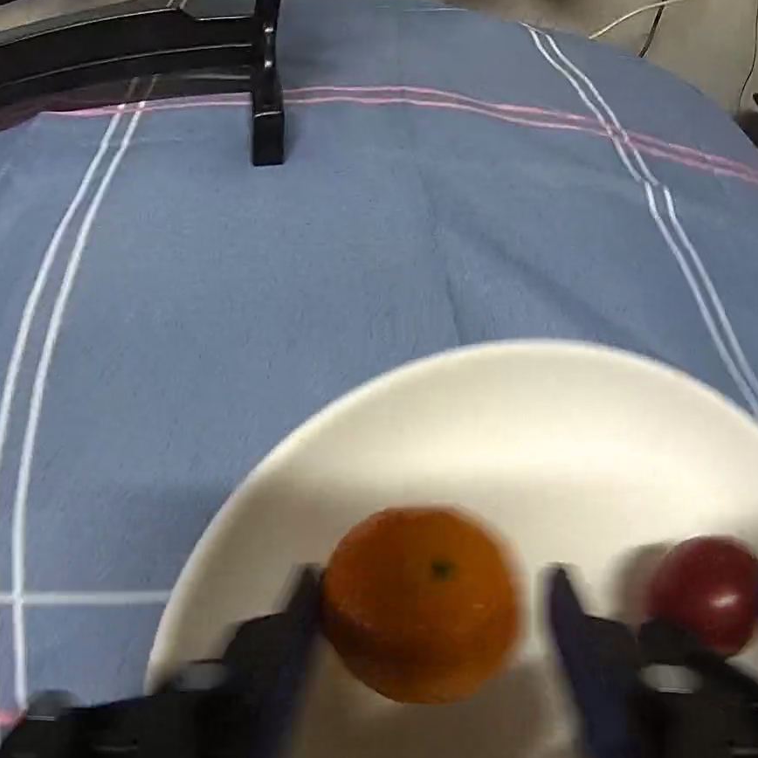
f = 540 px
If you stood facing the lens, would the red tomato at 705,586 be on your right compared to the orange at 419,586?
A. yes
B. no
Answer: B
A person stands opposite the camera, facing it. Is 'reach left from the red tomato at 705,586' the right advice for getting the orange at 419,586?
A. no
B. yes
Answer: A
